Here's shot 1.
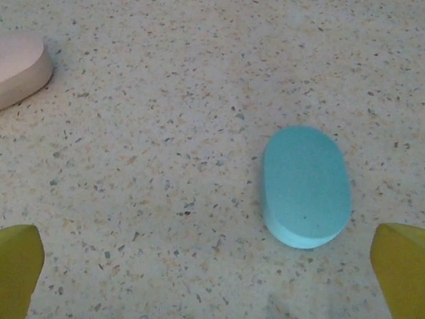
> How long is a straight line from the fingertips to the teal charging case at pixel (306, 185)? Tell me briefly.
78 mm away.
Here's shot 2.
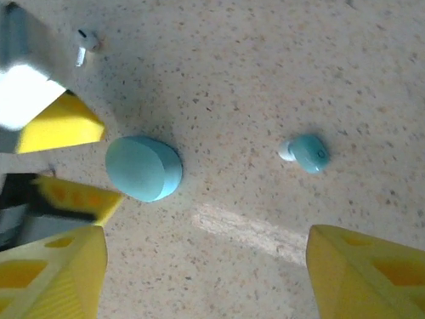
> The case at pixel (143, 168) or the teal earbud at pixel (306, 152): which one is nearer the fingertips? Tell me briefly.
The teal earbud sits closer.
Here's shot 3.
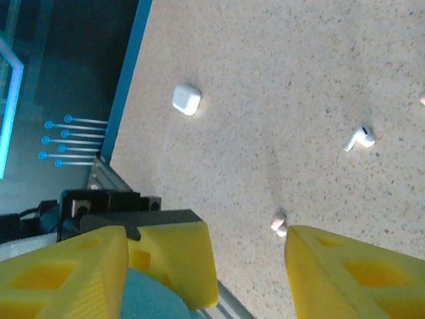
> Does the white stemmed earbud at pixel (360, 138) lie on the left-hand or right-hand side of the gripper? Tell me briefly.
Looks like right.
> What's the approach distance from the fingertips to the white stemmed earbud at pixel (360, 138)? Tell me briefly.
227 mm from the fingertips.
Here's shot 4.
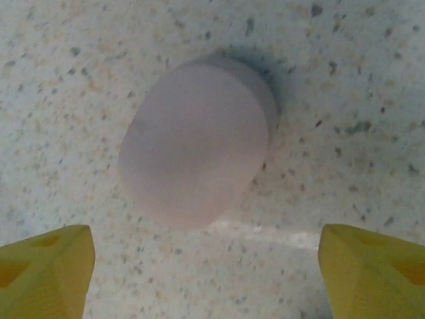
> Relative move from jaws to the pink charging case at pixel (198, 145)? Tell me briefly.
Should be 2 mm to the left, 22 mm up and 16 mm forward.
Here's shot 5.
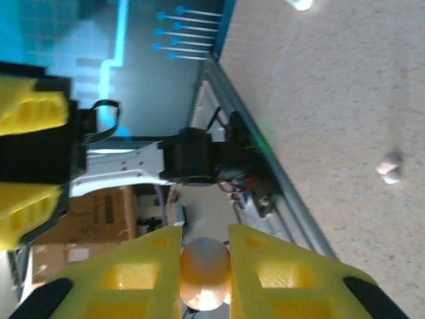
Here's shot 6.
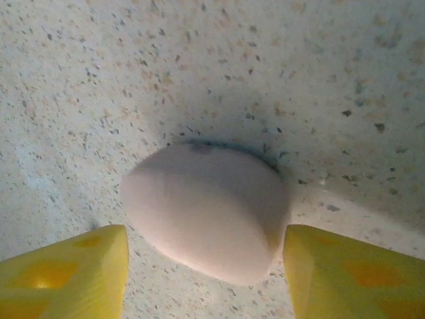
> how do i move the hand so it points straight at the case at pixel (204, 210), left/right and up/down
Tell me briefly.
Adjust 0 mm to the left and 5 mm up.
